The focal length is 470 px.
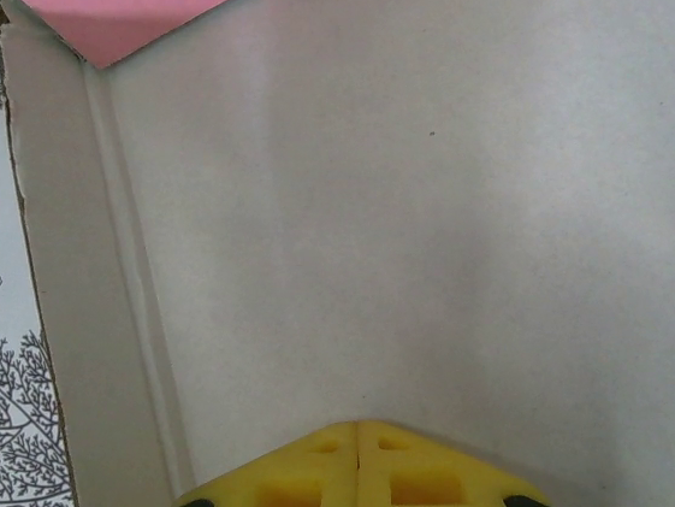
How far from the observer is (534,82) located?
9.7 cm

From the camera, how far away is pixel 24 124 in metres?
0.102

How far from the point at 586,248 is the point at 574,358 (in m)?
0.021

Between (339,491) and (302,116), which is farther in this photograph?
(302,116)

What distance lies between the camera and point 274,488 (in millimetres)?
70

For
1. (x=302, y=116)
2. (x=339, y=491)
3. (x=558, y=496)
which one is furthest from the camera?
(x=302, y=116)

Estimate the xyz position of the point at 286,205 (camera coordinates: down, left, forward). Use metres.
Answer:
(-0.011, 0.011, 0.105)

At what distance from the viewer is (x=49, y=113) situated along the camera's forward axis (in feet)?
0.353

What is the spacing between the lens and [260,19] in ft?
0.368

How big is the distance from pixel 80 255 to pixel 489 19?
102mm

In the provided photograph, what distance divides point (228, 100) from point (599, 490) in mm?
113

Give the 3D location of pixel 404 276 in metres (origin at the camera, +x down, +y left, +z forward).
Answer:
(0.005, -0.014, 0.097)

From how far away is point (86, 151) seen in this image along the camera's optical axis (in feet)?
0.370

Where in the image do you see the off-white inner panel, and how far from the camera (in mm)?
(384,218), 100 mm

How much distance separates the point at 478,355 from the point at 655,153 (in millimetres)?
53

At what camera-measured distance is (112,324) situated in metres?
0.103

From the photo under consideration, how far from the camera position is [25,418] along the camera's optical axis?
11.2 cm

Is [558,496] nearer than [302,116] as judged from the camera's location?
Yes
